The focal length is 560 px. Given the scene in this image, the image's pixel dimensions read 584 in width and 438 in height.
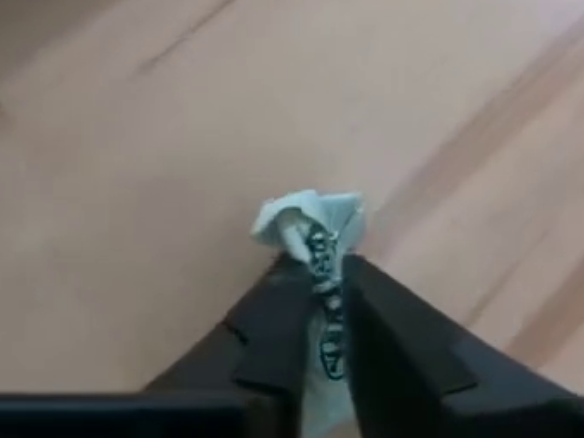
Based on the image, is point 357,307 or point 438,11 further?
point 438,11

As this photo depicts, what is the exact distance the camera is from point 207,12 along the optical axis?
0.107 metres

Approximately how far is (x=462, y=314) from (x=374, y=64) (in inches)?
2.21

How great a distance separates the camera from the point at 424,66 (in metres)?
0.119

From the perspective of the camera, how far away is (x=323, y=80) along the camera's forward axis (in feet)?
0.370

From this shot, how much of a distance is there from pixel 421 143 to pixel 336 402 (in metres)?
0.055

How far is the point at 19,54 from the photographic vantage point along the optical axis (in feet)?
0.324

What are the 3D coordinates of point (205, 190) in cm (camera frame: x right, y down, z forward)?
(-1.7, -0.6, 10.7)

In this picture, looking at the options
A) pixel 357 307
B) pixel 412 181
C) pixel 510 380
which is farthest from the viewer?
pixel 412 181

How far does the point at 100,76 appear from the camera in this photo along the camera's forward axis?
0.335 feet

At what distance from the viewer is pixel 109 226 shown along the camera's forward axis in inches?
4.05

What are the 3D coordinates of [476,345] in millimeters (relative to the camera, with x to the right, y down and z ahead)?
(23, 16, 72)

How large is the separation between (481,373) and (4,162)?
85 millimetres

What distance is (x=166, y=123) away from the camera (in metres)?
0.105

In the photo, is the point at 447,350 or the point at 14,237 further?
the point at 14,237

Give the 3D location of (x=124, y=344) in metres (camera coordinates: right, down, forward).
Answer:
(-0.031, 0.023, 0.104)

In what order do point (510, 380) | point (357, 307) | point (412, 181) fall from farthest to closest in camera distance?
point (412, 181)
point (357, 307)
point (510, 380)

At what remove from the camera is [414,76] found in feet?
0.387

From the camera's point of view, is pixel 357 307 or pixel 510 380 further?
pixel 357 307

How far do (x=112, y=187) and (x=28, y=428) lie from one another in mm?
72

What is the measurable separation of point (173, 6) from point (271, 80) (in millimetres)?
24

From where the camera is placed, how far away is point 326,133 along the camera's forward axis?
0.113 metres

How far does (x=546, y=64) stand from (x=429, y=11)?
31 mm
